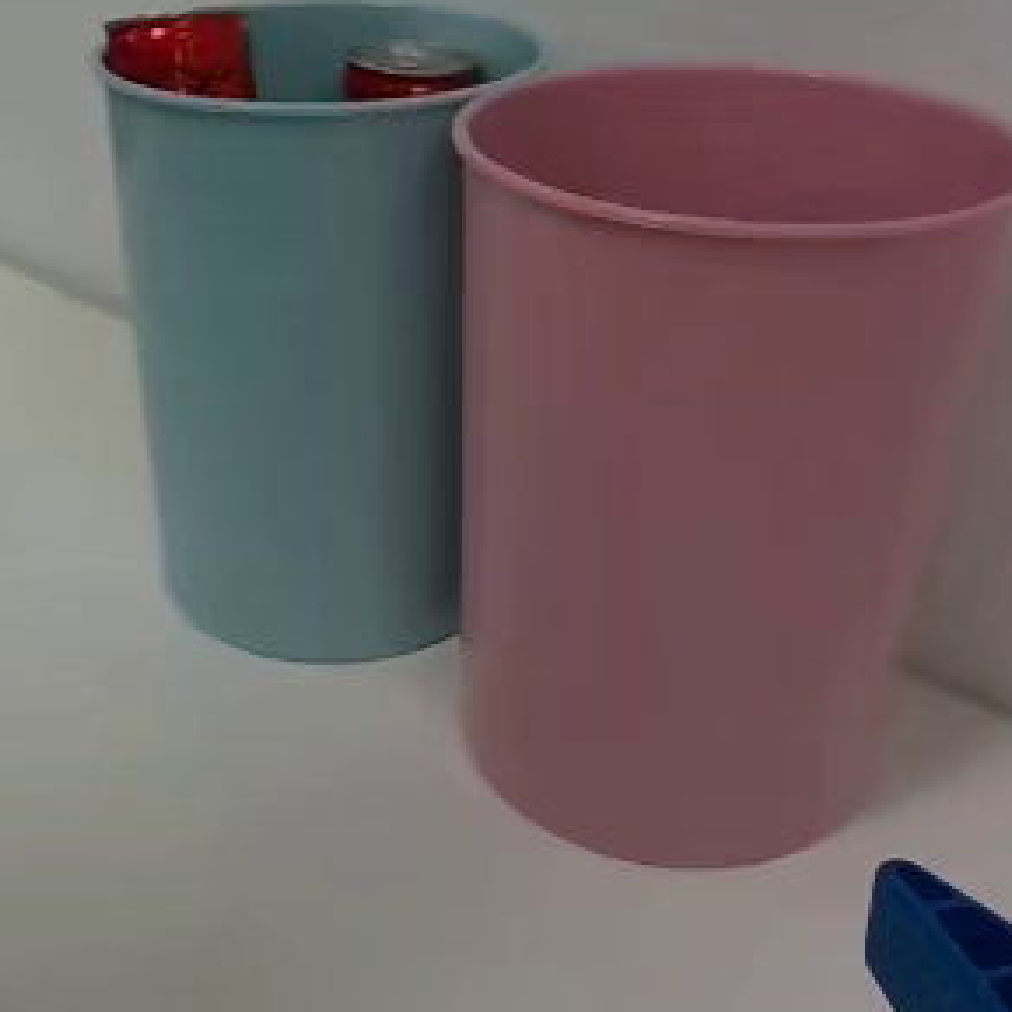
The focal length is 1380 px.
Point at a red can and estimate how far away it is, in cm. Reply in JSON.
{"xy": [194, 54], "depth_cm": 47.4}
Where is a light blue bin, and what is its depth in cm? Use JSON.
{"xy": [292, 295], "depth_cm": 46.3}
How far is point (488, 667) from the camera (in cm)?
47.1
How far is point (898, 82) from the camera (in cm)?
45.9
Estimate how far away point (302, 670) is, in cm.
54.7
